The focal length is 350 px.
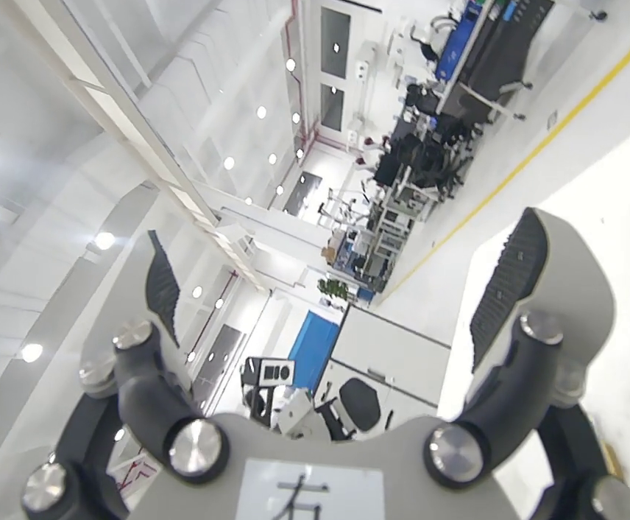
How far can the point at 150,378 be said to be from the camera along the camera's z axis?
8.5 cm

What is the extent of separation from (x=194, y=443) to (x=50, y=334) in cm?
505.3

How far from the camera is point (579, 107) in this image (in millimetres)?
2127

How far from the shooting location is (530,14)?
8.218ft

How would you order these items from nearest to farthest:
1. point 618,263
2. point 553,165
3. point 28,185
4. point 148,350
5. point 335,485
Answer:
point 335,485 → point 148,350 → point 618,263 → point 553,165 → point 28,185

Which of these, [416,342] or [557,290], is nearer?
[557,290]

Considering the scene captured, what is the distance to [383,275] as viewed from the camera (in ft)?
21.112

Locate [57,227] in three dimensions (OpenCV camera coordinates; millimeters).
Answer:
(-2729, -329, 3599)

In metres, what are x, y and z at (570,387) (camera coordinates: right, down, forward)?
(0.062, 0.031, 0.089)

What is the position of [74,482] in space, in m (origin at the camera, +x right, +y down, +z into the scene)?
(-0.051, 0.048, 0.077)

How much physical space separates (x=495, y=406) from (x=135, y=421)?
77 millimetres

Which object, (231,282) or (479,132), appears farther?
(231,282)

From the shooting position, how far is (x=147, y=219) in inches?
200.85

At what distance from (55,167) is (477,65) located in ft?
14.957

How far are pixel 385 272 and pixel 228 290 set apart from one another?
12.360 ft

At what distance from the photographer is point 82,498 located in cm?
7.6

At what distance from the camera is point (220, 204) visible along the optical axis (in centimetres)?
568.4

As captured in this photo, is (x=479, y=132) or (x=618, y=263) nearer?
(x=618, y=263)

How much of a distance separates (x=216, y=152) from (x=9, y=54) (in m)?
3.590

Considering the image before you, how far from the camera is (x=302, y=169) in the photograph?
8.238m

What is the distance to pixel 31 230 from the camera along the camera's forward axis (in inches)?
128.93

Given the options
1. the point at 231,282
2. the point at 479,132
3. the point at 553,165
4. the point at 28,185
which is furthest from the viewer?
the point at 231,282

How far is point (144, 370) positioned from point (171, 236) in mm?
6447
